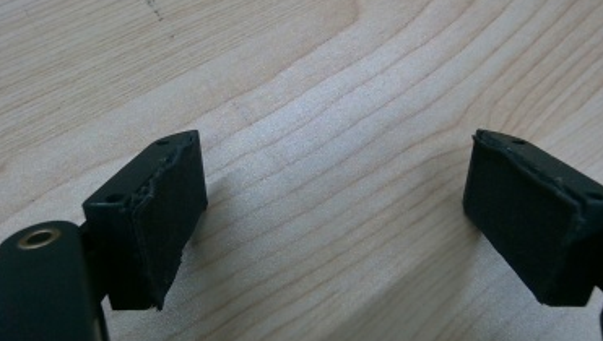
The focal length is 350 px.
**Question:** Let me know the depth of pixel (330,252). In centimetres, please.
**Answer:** 9.5

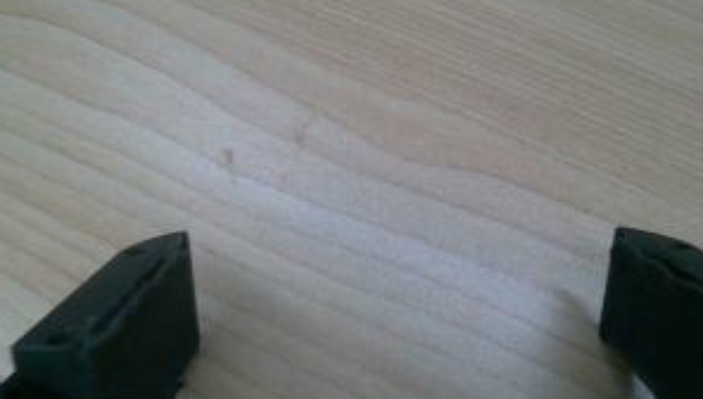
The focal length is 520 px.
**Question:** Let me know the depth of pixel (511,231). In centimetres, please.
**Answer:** 11.5

